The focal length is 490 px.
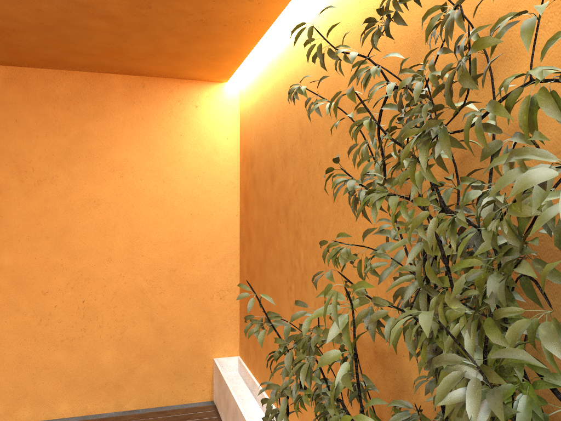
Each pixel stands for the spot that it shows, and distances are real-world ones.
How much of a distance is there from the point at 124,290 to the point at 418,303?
3.56 meters

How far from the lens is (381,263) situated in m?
1.49

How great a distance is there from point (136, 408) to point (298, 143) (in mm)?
2957

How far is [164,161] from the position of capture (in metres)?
4.42

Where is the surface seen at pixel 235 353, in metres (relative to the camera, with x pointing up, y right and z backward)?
(-1.37, -0.43, -4.64)

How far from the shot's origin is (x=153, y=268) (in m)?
4.41

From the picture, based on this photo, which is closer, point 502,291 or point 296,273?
point 502,291

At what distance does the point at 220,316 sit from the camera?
459 cm

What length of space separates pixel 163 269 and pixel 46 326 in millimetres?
1078

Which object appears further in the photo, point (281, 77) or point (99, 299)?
point (99, 299)

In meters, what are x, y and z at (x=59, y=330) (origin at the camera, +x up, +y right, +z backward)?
(-1.04, -1.90, -4.19)

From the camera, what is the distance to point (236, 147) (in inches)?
182

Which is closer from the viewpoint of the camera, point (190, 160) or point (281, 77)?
point (281, 77)

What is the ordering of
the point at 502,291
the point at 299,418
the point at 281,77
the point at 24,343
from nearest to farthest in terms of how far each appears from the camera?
the point at 502,291 → the point at 299,418 → the point at 281,77 → the point at 24,343

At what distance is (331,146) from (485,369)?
5.74 ft

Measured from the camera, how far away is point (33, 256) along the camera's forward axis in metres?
4.12

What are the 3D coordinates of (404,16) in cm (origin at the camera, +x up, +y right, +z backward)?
(73, 47, -183)

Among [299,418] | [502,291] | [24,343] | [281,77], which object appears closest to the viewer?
[502,291]

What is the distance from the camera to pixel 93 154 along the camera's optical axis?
425cm

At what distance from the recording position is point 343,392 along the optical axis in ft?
7.76

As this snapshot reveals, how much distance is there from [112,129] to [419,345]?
3833 millimetres

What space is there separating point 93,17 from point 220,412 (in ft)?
10.7

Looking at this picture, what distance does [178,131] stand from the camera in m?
4.46
